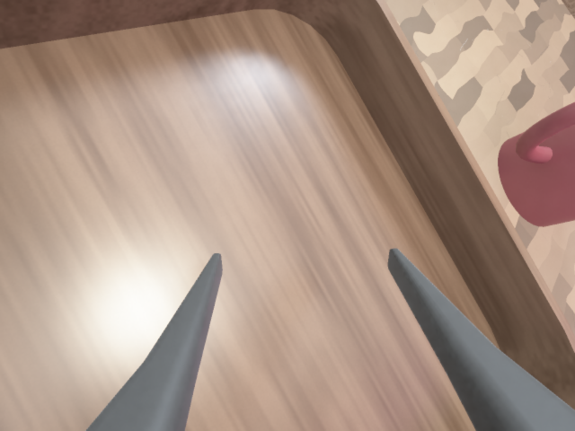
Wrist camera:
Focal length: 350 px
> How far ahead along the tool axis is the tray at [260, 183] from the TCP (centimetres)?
Around 3.4 centimetres to go.
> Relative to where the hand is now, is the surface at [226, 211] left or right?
Left for the surface at [226, 211].
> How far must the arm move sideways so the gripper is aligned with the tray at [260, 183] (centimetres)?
Approximately 1.7 centimetres left.
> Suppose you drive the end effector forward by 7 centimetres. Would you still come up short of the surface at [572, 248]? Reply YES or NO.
YES.
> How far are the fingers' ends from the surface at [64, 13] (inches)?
The gap is 4.7 inches.
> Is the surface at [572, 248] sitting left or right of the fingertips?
The surface at [572, 248]? right.
